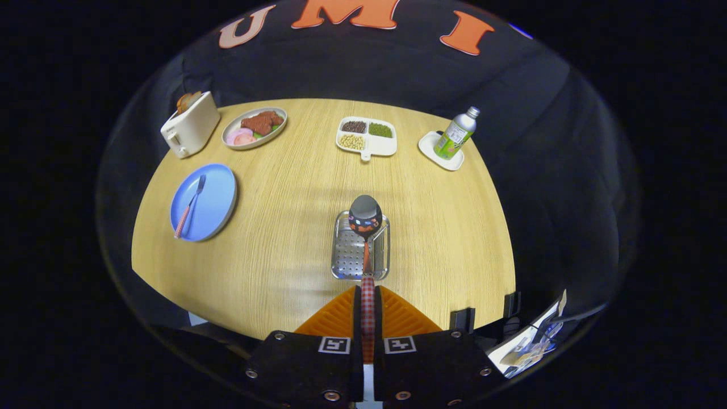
Measured from the camera, the point at (x=520, y=239) is 44.0 centimeters away.
From the lens, the perforated metal cutlery holder at (x=347, y=258) is about 30.7 centimeters away.
Of the pair the point at (x=235, y=297) and the blue plate at (x=218, y=196), the one farther out is the blue plate at (x=218, y=196).
The depth of the point at (x=270, y=123) is 39.9 centimeters.
Comparing the point at (x=458, y=167) with the point at (x=245, y=174), the object at greater depth is the point at (x=458, y=167).
The z-distance from the camera to the point at (x=304, y=208) is 34.7 centimeters.
Judging by eye, the point at (x=303, y=250) is 31.2 centimeters from the camera.
